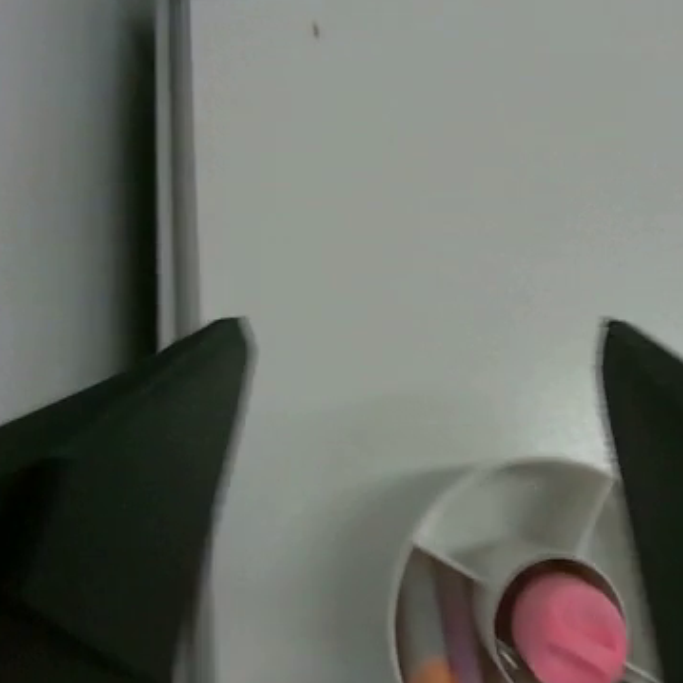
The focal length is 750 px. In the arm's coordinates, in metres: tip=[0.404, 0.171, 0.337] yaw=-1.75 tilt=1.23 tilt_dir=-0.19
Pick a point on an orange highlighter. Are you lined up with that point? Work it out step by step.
Orange highlighter: pixel (425, 651)
Where the gripper would land if lowered vertically: (414, 464)
Error right in the image ~ 0.005 m
Error up in the image ~ -0.089 m
Image right, in the arm's axes = (cos(yaw), sin(yaw)) = (cos(-1.75), sin(-1.75)) = (-0.178, -0.984)
Image up, in the arm's axes = (-sin(yaw), cos(yaw)) = (0.984, -0.178)
Move = error right * image right + error up * image up = 0.005 * (-0.178, -0.984) + (-0.089) * (0.984, -0.178) = (-0.088, 0.011) m
Goal = tip + move = (0.404, 0.171) + (-0.088, 0.011) = (0.316, 0.182) m
Distance to move = sqrt((-0.088)**2 + 0.011**2) = 0.089 m
Lined up (within 0.02 m)? 0.089 >= 0.02, so no
